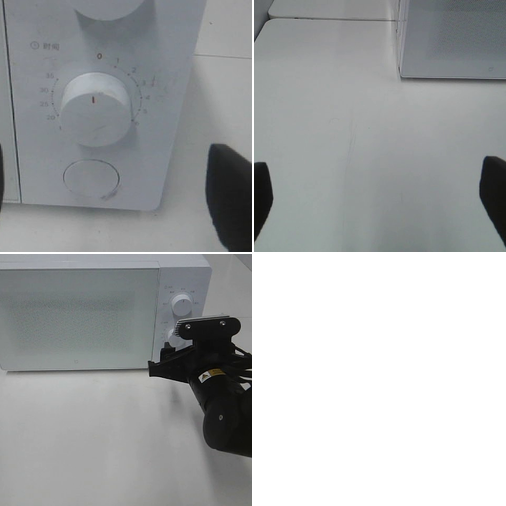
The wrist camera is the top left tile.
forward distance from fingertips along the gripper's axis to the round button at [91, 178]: 3.5 in
